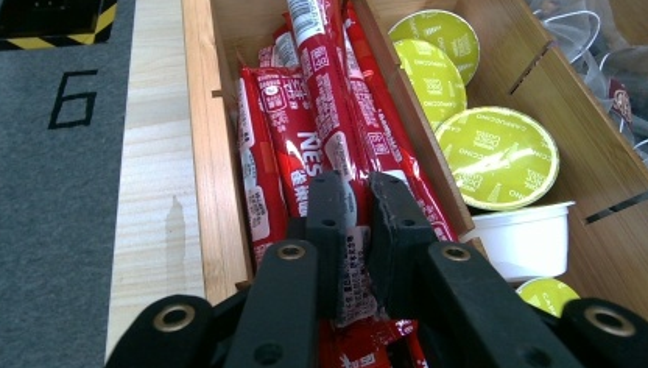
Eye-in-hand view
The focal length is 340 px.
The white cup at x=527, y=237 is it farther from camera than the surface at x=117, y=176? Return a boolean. false
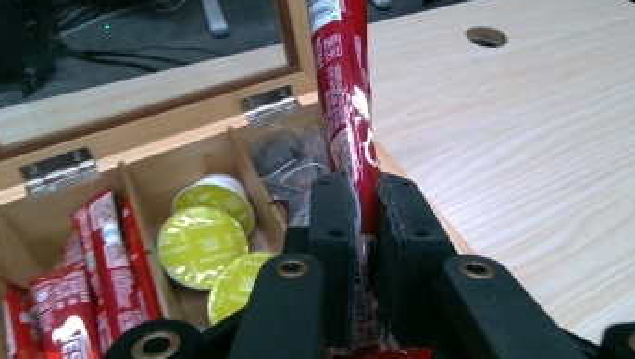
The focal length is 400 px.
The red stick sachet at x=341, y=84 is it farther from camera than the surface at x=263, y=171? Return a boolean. false
